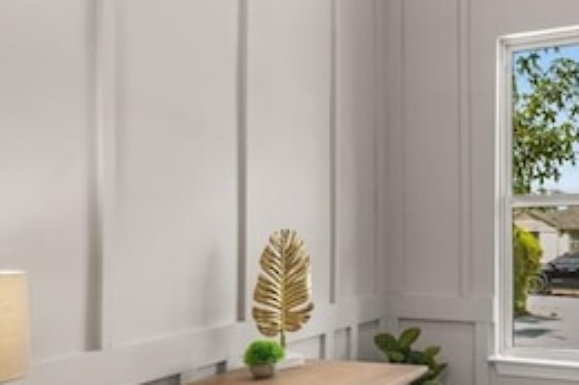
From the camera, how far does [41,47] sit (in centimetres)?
176

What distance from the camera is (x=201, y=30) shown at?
2.23m

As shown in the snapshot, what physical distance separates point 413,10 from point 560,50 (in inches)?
28.3

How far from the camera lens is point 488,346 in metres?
2.95

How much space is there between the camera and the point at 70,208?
1799 mm

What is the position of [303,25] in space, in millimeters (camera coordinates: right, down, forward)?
(75, -649, 2757)

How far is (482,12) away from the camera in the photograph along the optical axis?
306 cm

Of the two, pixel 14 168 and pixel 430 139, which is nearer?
pixel 14 168

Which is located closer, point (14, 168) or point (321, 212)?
point (14, 168)

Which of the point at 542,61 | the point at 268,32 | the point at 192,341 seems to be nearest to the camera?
the point at 192,341

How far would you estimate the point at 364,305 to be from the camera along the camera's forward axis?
3.02 m

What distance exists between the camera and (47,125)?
1.77 m

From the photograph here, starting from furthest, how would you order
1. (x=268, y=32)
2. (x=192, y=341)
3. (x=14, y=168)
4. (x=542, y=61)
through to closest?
(x=542, y=61)
(x=268, y=32)
(x=192, y=341)
(x=14, y=168)

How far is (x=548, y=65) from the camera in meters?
2.98

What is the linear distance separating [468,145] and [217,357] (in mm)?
1546

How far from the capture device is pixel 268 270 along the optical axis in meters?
2.22

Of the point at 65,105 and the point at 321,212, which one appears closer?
the point at 65,105

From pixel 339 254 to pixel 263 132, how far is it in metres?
0.69

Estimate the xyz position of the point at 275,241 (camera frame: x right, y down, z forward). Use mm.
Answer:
(-35, 162, 2224)

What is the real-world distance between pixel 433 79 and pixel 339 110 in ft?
1.78

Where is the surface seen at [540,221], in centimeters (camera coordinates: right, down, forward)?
(114, 13, 296)

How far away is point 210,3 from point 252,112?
14.8 inches

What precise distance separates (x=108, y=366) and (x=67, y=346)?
0.39 feet
